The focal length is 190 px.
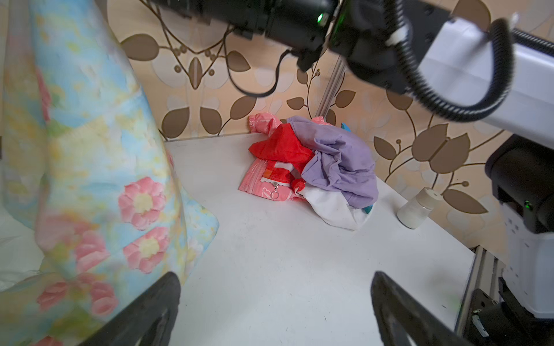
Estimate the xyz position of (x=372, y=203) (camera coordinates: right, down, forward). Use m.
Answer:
(0.259, 0.078, 0.521)

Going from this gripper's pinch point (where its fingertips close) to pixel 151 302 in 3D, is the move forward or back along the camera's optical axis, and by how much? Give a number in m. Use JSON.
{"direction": "back", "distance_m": 0.021}

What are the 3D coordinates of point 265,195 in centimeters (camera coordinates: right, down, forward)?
(-2.9, 5.4, 49.4)

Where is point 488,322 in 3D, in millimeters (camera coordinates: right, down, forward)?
(416, 275, 377)

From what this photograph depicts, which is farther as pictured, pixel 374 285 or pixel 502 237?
pixel 502 237

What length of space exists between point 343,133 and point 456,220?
0.477 m

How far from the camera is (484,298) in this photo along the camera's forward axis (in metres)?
0.440

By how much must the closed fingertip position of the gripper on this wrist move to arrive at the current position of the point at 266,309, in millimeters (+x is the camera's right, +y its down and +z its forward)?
(-16, 154, 214)

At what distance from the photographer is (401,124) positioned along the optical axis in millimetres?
715

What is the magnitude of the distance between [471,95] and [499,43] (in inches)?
1.47

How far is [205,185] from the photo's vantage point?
0.468 meters

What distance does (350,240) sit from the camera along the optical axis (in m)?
0.466

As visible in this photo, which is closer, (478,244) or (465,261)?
(465,261)

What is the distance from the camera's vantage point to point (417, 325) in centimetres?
6.5

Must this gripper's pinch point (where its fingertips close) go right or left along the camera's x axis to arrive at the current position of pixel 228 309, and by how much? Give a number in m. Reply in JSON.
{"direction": "left", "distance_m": 0.073}

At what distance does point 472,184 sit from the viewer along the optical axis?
58.9 cm

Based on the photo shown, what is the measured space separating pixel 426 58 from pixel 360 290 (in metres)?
0.377

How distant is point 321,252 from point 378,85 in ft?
1.102

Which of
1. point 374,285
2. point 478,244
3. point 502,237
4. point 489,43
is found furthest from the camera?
point 478,244

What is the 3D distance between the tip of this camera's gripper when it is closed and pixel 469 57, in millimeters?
223

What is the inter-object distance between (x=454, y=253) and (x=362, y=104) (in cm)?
56.9

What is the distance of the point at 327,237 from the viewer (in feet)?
1.495

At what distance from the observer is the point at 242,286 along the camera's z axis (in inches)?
12.78

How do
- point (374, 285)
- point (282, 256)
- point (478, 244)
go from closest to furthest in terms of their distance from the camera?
point (374, 285)
point (282, 256)
point (478, 244)

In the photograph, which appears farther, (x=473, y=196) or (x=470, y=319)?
(x=473, y=196)

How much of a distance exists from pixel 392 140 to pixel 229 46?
2.134 feet

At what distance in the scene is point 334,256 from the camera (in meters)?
0.420
